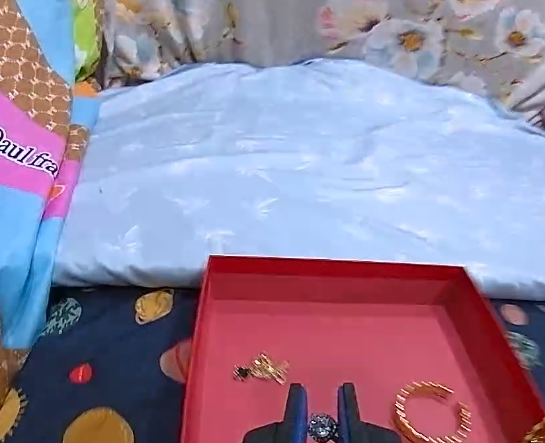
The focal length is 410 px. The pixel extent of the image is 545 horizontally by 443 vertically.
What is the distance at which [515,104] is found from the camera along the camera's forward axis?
102.2 cm

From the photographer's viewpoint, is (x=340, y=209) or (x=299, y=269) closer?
(x=299, y=269)

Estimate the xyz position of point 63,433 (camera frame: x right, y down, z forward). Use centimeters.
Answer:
(-15.6, 14.2, 23.6)

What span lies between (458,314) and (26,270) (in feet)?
1.331

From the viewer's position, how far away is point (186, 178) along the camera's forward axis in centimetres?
49.1

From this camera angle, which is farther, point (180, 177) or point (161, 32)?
point (161, 32)

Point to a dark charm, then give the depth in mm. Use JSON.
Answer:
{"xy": [263, 368], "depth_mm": 300}

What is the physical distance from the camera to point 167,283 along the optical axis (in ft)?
1.182

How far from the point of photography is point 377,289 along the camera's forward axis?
14.27 inches

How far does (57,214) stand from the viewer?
15.38 inches

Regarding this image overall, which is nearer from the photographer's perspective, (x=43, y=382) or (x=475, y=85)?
(x=43, y=382)

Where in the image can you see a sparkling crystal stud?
(322, 426)

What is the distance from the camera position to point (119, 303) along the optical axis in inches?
14.06

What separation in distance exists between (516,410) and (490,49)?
104.8 cm

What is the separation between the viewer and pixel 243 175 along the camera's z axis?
1.682ft

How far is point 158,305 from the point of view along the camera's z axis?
356 millimetres

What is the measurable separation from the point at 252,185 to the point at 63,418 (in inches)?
13.11

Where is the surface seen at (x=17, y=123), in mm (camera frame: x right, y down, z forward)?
(-326, -137, 438)

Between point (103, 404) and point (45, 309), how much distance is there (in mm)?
129
